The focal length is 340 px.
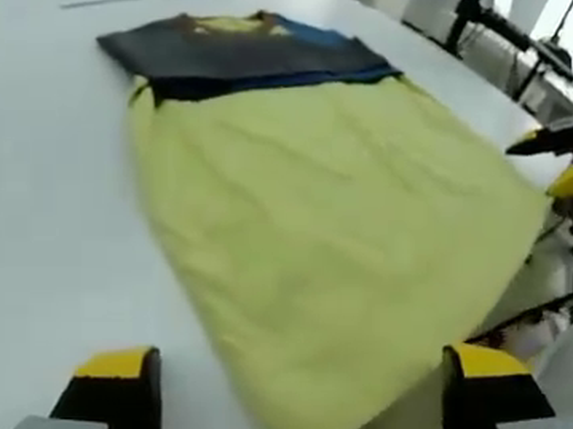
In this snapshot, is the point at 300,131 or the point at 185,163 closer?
the point at 185,163

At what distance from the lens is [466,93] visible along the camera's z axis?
464 mm

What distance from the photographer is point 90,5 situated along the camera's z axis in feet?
1.256

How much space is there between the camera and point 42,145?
0.184m

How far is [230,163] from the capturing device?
0.208 m

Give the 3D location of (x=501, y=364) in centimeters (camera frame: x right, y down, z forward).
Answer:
(6.9, 4.9, 8.6)

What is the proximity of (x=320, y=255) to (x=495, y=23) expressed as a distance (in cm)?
82.9

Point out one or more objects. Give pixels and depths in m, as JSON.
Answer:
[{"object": "yellow sheet", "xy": [318, 216], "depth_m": 0.198}, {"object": "folded garment", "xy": [238, 56], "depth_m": 0.315}]

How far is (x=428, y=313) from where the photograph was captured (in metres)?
0.170

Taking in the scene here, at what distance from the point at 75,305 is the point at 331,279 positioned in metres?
0.126

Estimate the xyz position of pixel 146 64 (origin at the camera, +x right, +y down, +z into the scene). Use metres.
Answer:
(-0.123, -0.130, 0.257)

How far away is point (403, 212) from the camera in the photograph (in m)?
0.221

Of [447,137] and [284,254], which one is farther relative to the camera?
[447,137]

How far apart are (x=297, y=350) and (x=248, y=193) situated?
0.309ft

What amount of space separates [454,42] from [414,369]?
94.9 cm

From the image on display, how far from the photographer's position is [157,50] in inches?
11.28

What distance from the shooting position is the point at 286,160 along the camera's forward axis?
0.737 feet

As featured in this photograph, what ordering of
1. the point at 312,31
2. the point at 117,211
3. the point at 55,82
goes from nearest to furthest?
the point at 117,211 → the point at 55,82 → the point at 312,31
